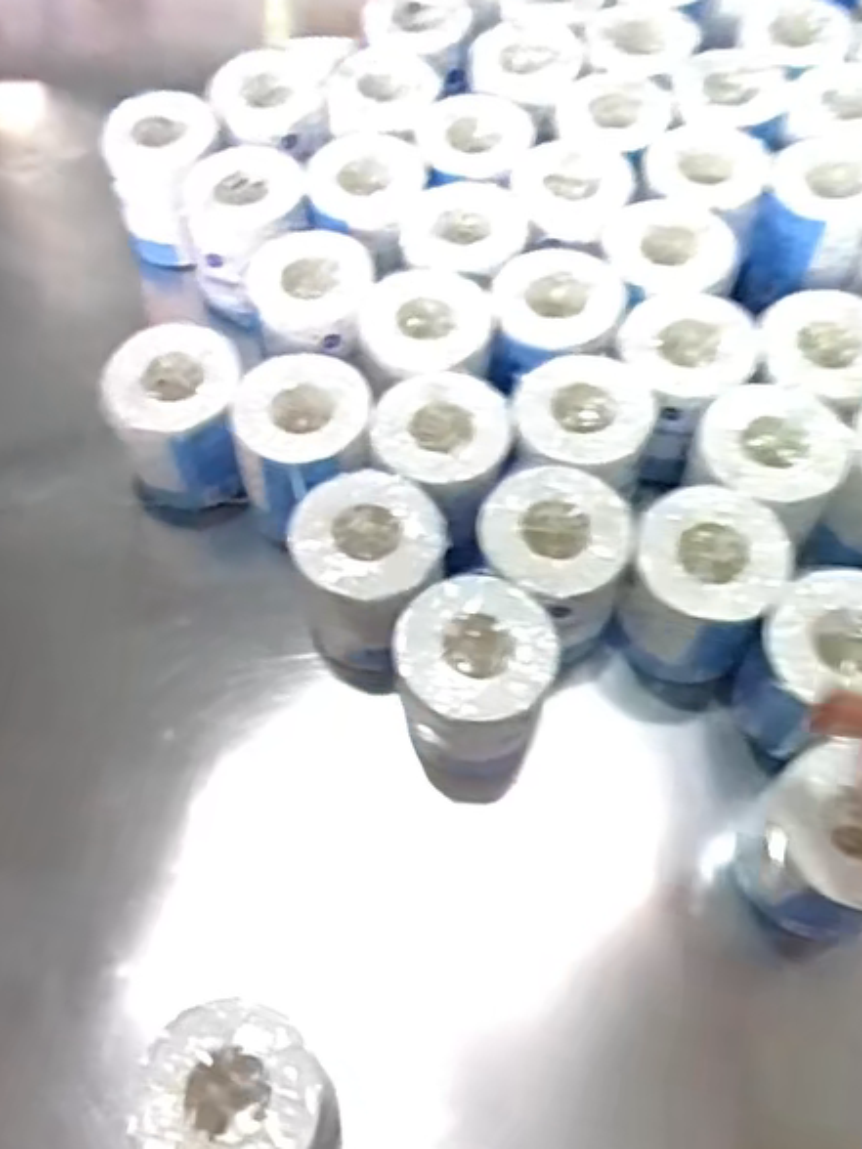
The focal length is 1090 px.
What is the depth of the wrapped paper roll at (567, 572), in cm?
75.8
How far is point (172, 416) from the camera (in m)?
0.788
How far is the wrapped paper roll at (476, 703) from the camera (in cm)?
72.6
